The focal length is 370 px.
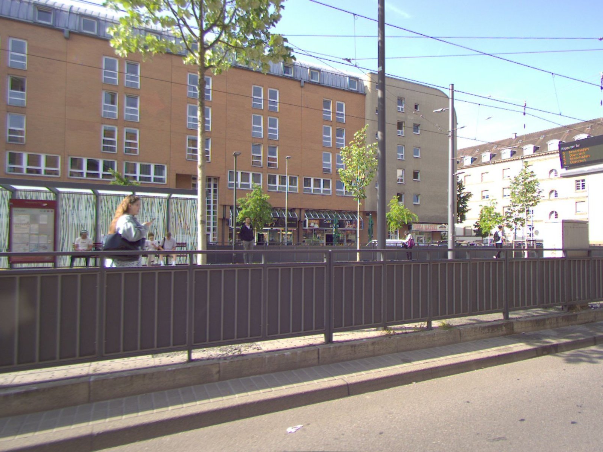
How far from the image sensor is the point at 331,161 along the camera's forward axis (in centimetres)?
4012

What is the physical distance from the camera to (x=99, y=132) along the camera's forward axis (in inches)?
1245

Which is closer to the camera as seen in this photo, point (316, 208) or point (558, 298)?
point (558, 298)

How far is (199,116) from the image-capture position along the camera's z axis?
407 cm

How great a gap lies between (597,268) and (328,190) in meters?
34.2

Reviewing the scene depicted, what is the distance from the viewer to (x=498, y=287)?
509 centimetres

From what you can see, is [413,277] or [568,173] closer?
[413,277]

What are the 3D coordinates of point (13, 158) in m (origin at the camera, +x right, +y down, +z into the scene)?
(-23.69, -5.39, 31.88)

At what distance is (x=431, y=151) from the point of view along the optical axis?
45.0 meters

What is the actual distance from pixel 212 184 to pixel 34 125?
15.3m

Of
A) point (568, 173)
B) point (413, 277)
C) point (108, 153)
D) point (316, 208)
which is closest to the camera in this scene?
point (413, 277)

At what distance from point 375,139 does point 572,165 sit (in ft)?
22.2

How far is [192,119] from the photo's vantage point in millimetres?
4108

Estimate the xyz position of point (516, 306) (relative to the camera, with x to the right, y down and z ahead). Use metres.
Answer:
(3.14, 1.13, 5.26)

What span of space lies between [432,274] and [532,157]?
6608 centimetres

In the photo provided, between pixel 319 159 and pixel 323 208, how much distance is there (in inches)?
199

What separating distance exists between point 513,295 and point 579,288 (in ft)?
5.55

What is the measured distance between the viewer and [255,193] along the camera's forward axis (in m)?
29.3

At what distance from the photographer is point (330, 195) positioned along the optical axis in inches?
1572

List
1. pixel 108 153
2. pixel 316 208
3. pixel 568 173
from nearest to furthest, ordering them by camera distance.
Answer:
pixel 568 173, pixel 108 153, pixel 316 208

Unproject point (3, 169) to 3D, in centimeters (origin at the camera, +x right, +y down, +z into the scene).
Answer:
(-2221, -409, 2904)

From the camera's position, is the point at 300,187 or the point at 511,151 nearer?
the point at 300,187

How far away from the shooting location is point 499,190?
208 ft
